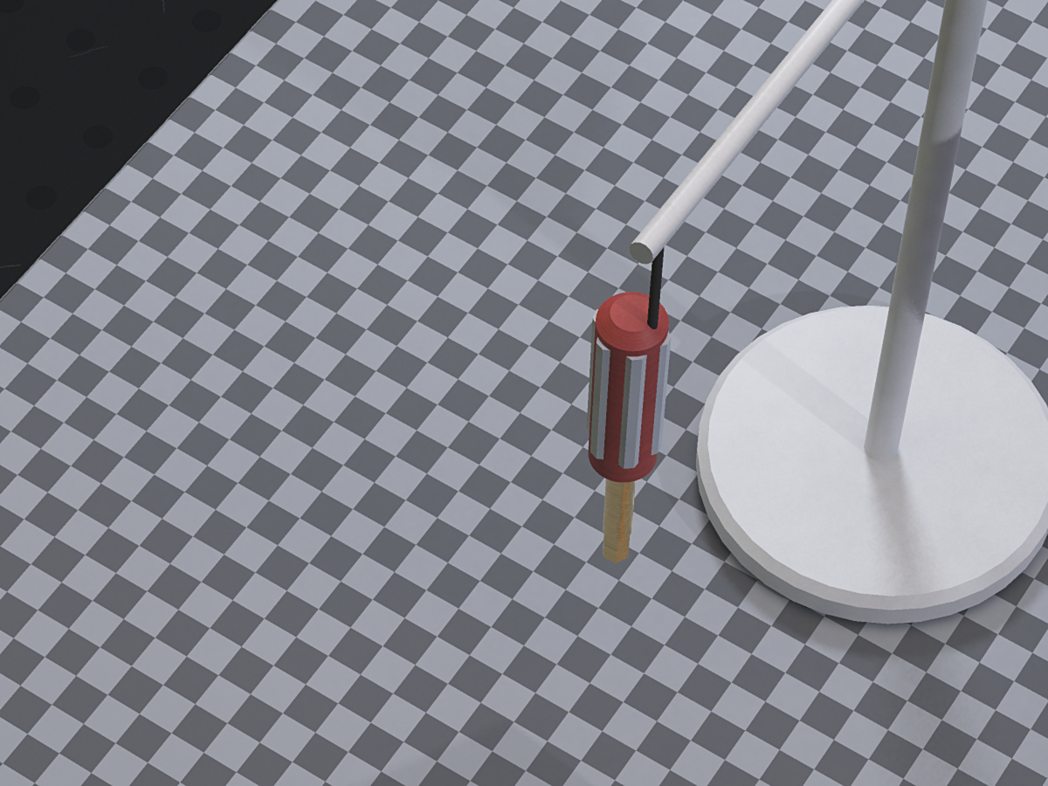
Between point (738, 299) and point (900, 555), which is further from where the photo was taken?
point (738, 299)

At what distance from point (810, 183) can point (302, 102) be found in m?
0.171

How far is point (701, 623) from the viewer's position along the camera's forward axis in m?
0.968

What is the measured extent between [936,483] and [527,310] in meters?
0.144

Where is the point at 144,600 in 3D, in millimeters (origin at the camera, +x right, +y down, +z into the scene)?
(-113, 62, 970)

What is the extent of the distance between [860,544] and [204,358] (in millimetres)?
215

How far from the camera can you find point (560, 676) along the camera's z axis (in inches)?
37.69

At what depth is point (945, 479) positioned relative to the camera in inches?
38.66

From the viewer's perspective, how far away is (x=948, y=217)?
1057 mm

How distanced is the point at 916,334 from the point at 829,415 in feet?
0.226

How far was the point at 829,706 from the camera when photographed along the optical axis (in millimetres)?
953

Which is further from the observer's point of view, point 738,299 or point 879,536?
point 738,299

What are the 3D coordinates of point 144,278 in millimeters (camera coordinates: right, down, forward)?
(-121, -37, 1038)

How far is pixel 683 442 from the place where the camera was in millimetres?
1005

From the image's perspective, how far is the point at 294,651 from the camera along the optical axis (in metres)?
0.961

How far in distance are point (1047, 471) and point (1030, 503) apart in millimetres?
13

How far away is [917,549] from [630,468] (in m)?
0.263

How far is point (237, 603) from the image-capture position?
3.181ft

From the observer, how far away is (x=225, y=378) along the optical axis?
1016 millimetres

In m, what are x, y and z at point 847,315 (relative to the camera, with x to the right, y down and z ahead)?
(0.101, -0.024, 1.017)
